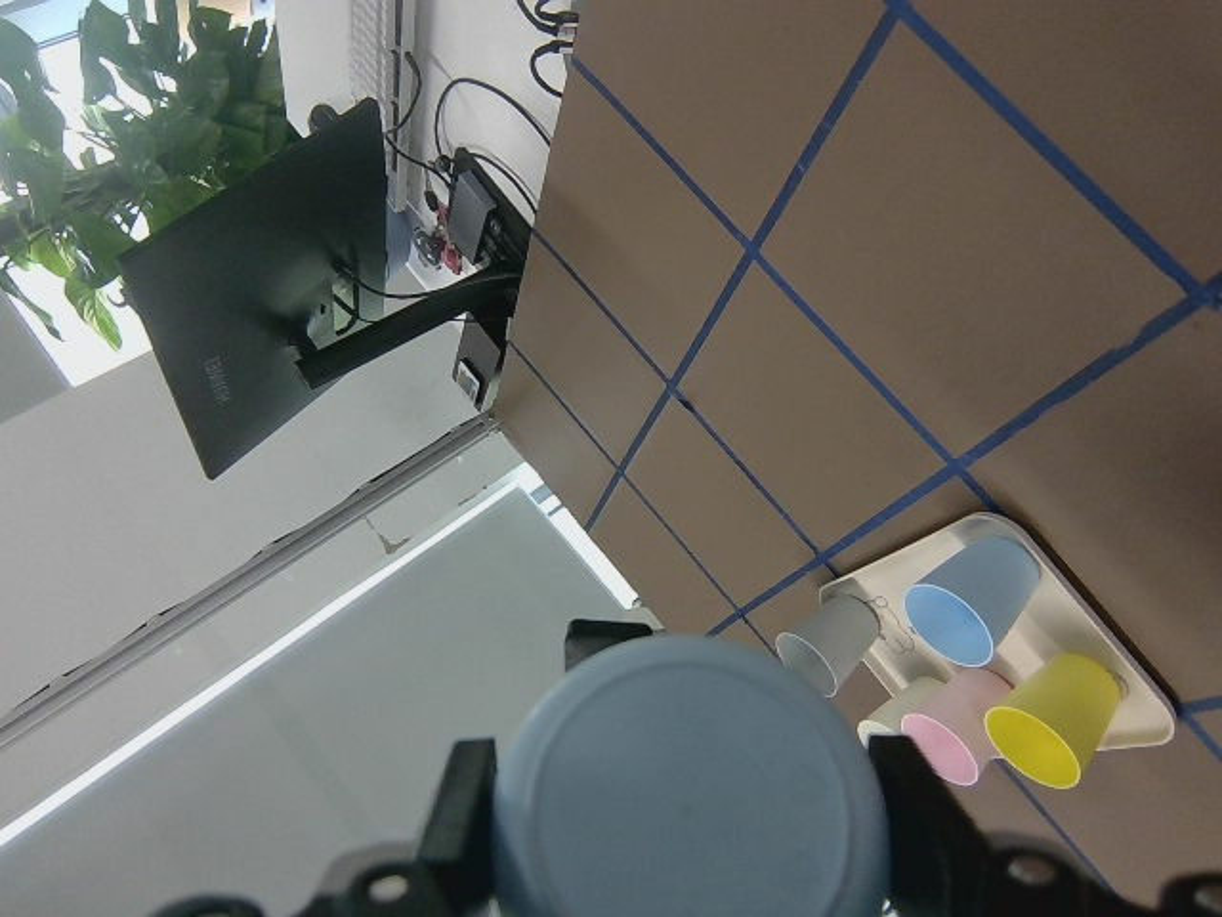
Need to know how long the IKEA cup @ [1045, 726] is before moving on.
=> 4.1 inches.
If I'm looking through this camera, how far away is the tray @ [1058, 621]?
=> 27.2 inches.
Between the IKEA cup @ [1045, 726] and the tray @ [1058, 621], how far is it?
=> 3.6 inches.
